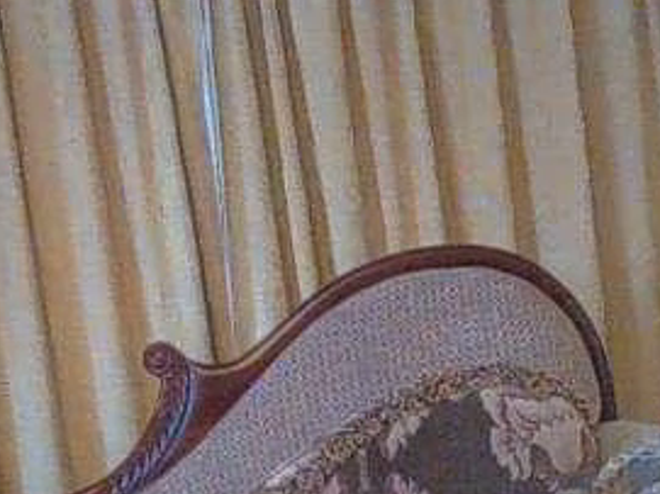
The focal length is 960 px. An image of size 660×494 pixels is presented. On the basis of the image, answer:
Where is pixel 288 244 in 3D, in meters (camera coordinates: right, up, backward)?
(-0.101, 0.002, -2.289)

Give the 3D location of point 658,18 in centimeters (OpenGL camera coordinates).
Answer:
(78.5, 54.2, -244.1)

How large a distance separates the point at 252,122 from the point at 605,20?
0.884 metres

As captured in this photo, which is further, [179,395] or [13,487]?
[13,487]

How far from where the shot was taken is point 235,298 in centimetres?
224.3

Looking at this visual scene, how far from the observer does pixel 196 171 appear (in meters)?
2.269

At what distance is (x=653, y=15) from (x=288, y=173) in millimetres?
962

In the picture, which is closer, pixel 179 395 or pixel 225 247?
pixel 179 395

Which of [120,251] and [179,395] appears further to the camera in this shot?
[120,251]

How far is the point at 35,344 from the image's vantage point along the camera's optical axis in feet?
7.244

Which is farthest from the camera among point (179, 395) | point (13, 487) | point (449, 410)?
point (13, 487)

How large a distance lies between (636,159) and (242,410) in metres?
1.238

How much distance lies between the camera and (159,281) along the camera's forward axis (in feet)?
7.315

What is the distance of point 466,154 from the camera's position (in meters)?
2.372

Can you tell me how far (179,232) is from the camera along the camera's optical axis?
2.235m

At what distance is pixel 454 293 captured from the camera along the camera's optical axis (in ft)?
5.758

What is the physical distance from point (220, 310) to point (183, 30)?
66.3 centimetres

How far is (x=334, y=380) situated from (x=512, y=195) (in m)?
0.879

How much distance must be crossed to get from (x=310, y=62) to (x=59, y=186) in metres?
0.665

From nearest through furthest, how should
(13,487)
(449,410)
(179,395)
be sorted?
(449,410), (179,395), (13,487)

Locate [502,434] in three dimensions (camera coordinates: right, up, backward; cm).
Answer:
(26.7, -29.2, -147.7)

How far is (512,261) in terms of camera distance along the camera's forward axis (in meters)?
1.806

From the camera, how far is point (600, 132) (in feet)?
7.865
